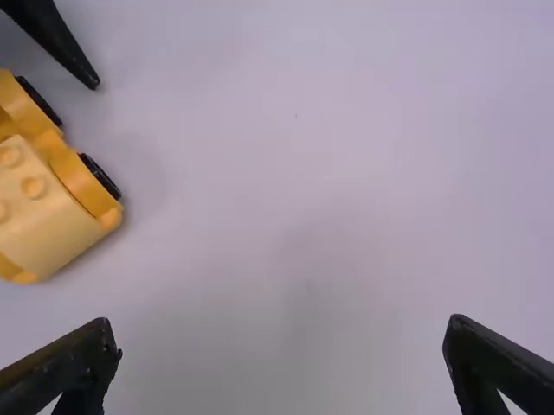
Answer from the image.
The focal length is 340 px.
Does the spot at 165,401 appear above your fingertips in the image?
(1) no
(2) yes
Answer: 1
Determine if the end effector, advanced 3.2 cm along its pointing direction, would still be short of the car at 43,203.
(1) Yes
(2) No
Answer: 1
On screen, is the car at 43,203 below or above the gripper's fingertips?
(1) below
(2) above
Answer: 2
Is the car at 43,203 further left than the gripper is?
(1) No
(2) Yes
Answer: 2
